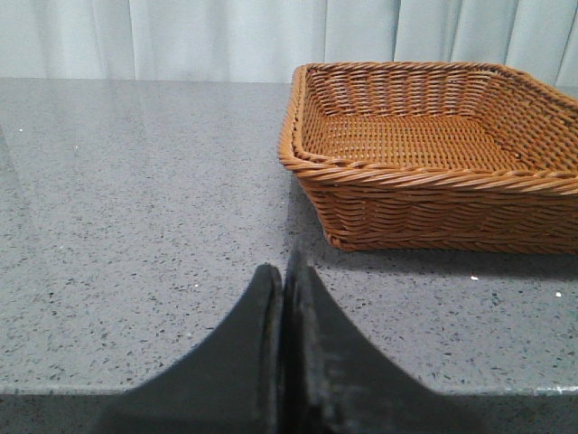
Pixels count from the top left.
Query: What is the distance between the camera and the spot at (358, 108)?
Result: 52.3 cm
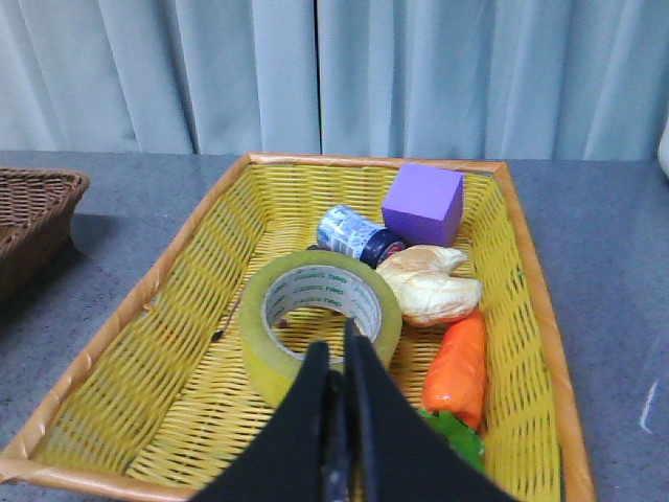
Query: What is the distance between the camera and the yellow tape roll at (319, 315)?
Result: 44.8 cm
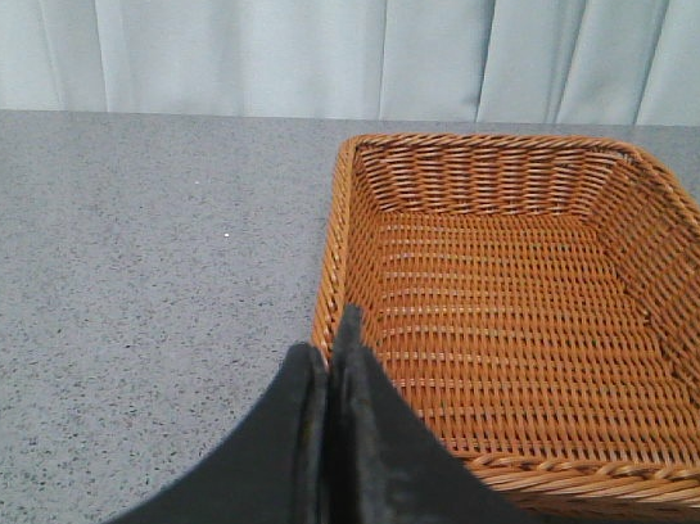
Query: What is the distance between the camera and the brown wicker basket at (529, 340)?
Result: 38.8 cm
